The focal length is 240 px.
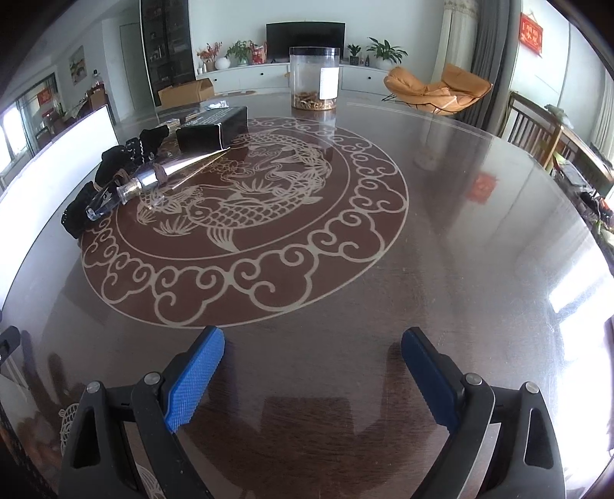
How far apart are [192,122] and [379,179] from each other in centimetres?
22.0

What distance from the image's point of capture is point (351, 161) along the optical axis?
0.756 ft

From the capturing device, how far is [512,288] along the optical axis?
13.8 centimetres

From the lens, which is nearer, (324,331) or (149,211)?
(324,331)

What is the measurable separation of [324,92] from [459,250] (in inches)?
13.04

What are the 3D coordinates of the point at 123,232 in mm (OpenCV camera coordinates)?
(-174, -28, 168)

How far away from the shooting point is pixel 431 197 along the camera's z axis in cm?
19.9

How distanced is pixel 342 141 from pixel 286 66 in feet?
8.620

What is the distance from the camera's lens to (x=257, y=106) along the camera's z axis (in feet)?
1.210

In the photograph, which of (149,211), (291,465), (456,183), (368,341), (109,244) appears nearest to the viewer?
(291,465)

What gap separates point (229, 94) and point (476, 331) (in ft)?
10.111

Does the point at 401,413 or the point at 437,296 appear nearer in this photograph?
the point at 401,413

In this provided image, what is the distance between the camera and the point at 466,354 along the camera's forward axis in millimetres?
111

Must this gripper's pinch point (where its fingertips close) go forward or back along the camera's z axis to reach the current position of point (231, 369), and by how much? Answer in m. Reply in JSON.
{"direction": "back", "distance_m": 0.020}

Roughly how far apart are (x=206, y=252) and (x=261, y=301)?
5.8 centimetres

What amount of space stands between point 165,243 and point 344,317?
142mm

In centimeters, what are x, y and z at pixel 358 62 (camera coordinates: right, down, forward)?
(54.0, -224.1, 188.4)

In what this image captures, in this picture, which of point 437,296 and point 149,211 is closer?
point 437,296

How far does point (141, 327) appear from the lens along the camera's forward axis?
11.8cm

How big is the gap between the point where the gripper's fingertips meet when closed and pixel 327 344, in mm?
15

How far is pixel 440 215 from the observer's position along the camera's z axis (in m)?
0.183

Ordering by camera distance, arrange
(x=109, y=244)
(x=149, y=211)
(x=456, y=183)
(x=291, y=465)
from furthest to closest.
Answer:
1. (x=456, y=183)
2. (x=149, y=211)
3. (x=109, y=244)
4. (x=291, y=465)

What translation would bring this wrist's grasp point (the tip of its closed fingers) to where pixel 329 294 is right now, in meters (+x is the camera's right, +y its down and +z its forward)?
(0.010, -0.018, 0.007)

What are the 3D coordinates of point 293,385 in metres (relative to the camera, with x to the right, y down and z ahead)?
(-0.008, 0.060, 0.106)

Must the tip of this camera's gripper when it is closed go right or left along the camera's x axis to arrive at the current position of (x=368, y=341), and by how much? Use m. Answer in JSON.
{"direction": "right", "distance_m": 0.030}

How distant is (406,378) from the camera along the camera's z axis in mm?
106

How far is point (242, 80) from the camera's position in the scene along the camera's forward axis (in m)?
2.086
